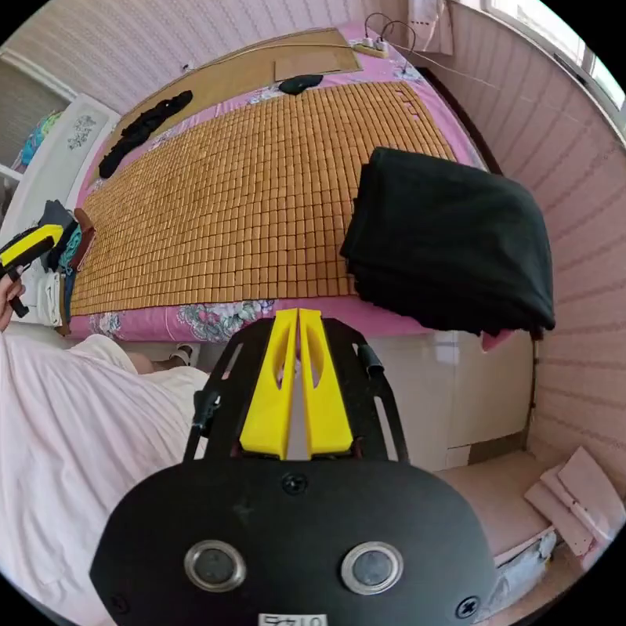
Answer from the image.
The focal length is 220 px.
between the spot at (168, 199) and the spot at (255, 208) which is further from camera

The spot at (168, 199)

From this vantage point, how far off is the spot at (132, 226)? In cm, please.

71.7 cm

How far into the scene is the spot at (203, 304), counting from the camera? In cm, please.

59.1 cm

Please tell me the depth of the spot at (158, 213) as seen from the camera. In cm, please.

68.1 cm

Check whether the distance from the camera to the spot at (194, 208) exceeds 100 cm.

No

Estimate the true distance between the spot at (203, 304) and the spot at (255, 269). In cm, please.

19.3 cm

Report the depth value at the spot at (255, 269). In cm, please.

56.1 cm

